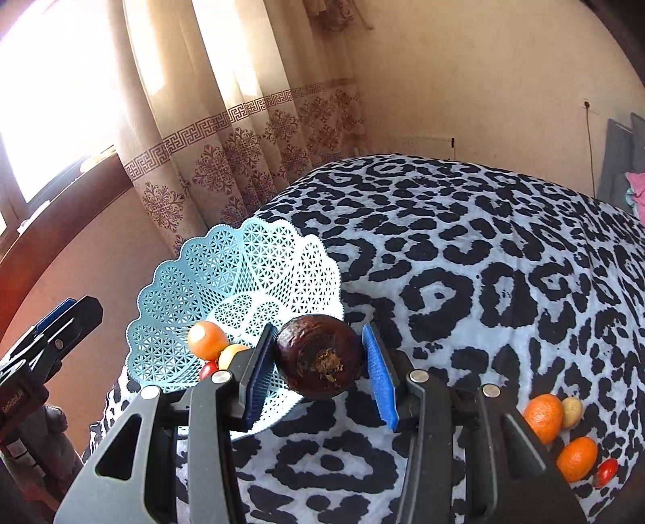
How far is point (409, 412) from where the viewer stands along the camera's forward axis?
0.065m

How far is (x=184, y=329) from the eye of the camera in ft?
0.778

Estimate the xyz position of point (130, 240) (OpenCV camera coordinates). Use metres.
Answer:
(-0.505, -0.067, 0.518)

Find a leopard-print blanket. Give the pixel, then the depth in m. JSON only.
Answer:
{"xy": [484, 262], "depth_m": 0.216}

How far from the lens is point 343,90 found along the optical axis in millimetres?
1240

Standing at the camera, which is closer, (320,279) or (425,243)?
(320,279)

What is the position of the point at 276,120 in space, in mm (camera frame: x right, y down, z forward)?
(-174, -579, 855)

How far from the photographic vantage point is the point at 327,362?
0.103m

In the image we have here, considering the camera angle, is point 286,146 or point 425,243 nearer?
point 425,243

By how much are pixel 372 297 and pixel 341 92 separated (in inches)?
58.46

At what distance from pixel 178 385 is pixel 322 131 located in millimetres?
1244

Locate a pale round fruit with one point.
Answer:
(572,412)

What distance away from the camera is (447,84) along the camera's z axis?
993mm

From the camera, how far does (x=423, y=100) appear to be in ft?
3.738

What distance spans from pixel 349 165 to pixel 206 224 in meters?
0.434

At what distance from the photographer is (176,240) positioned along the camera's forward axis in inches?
22.48

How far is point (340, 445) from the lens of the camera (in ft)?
0.477

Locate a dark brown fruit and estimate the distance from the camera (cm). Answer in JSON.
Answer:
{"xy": [321, 357], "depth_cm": 10.3}

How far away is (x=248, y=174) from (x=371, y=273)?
0.604 meters

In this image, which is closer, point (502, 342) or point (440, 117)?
point (502, 342)
